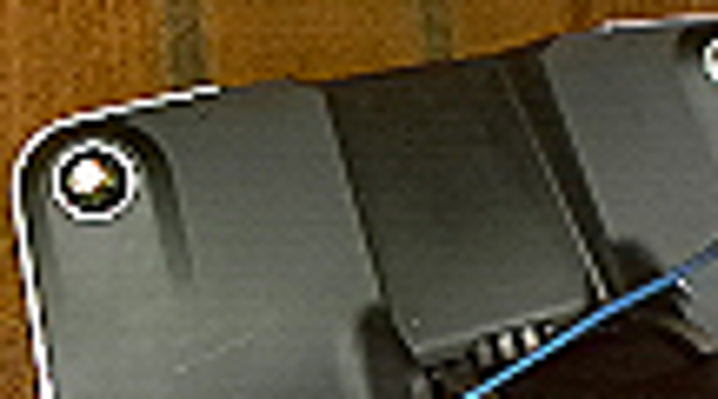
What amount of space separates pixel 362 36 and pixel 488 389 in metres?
0.527

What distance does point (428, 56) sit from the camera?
78.9 cm

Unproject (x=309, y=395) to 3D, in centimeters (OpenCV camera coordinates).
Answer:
(-3.2, 12.8, 38.8)

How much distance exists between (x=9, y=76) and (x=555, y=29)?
2.244ft

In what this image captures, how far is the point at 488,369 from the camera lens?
42.7 cm

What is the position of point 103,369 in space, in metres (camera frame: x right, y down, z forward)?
(-0.165, 0.110, 0.383)

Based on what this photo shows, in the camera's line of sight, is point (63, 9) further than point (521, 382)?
Yes

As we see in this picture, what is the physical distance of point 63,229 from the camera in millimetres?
398

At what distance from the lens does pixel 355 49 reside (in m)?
0.764

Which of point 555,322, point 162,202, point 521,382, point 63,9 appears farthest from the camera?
point 63,9

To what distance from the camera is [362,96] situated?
0.495 metres

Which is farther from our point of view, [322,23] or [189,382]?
[322,23]

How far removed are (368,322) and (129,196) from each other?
0.183m

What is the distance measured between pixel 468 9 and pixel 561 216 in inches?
16.17

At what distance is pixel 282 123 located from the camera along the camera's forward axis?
44.5 cm

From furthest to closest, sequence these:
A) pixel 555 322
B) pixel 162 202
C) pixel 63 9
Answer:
pixel 63 9
pixel 555 322
pixel 162 202

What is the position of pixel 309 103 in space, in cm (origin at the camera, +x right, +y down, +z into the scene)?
(-3.7, -7.2, 45.4)

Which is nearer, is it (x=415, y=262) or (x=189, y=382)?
(x=189, y=382)

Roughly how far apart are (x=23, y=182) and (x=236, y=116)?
0.485 ft

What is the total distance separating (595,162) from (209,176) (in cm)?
30.8

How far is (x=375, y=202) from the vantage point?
0.467 m

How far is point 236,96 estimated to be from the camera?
1.459 ft

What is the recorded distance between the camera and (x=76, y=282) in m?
0.393
